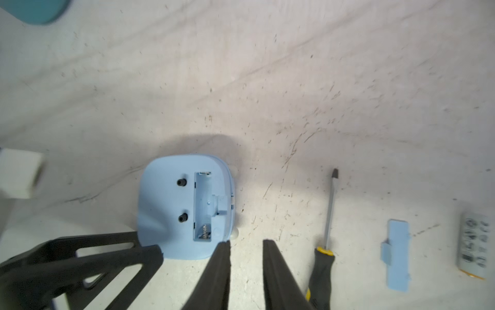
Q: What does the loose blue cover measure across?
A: 0.025 m
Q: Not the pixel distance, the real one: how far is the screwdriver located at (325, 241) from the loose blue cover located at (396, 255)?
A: 0.064 m
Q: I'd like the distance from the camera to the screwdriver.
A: 0.173 m
